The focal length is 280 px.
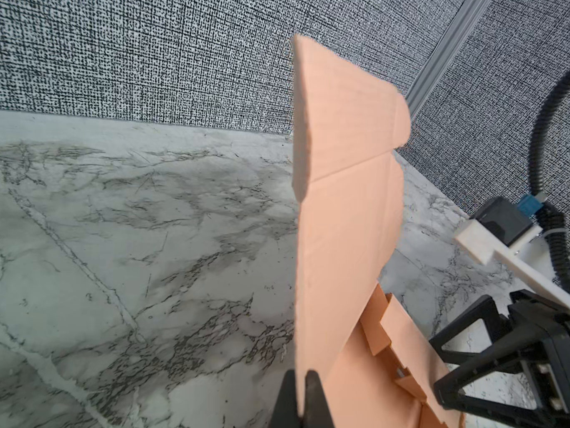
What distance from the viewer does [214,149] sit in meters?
0.41

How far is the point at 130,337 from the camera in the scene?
197 millimetres

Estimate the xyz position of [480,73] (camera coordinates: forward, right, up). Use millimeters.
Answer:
(644, 456, 305)

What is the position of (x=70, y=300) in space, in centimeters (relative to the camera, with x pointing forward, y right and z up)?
(20.0, -14.9, -5.7)

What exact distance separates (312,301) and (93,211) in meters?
0.26

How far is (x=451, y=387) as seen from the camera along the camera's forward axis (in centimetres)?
18.6

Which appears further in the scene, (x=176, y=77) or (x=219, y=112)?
(x=219, y=112)

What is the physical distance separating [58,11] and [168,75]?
0.12 m

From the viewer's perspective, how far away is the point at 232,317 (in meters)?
0.23

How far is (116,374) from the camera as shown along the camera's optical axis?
179 millimetres

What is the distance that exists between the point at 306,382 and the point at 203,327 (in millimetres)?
159

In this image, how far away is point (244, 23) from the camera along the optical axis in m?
0.43

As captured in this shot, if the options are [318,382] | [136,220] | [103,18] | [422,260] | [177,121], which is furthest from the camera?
[177,121]

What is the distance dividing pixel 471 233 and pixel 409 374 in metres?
0.10

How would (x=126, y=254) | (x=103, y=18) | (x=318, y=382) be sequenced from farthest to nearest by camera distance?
1. (x=103, y=18)
2. (x=126, y=254)
3. (x=318, y=382)

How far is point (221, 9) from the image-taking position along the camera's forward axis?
39.8 centimetres

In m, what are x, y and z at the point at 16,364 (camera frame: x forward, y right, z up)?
(0.166, -0.155, -0.081)

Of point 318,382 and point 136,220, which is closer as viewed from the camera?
point 318,382

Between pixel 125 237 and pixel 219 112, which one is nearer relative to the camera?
pixel 125 237

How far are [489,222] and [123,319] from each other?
27.2cm

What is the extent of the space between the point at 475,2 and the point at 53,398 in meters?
0.91

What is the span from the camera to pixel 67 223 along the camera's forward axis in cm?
24.1

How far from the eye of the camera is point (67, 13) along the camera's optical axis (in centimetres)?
32.2
